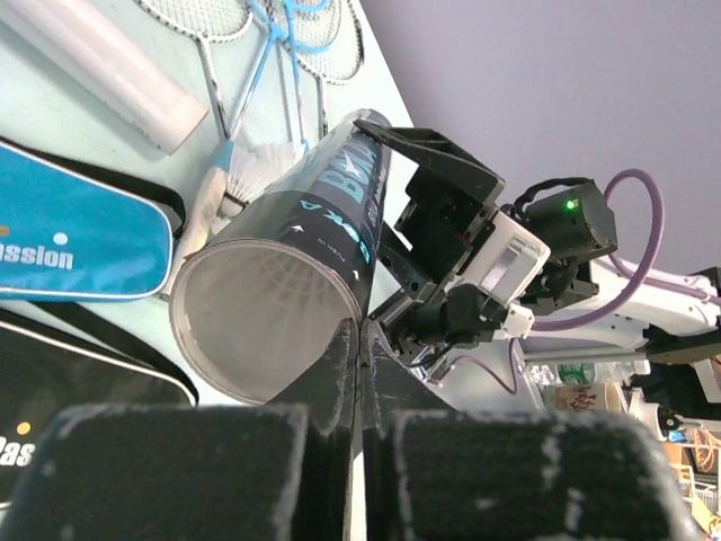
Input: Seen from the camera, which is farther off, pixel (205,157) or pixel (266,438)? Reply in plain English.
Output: Between pixel (205,157) and pixel (266,438), the object deeper in the scene is pixel (205,157).
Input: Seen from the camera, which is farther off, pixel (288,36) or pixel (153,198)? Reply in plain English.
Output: Between pixel (288,36) and pixel (153,198), the object deeper in the scene is pixel (288,36).
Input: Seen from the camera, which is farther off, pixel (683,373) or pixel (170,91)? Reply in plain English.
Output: Between pixel (683,373) and pixel (170,91), the object deeper in the scene is pixel (683,373).
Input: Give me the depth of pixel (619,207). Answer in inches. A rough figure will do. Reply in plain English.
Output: From the lens, pixel (619,207) is about 30 in away.
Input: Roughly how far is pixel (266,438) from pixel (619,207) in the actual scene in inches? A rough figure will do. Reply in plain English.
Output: The distance of pixel (266,438) from pixel (619,207) is about 34 in.
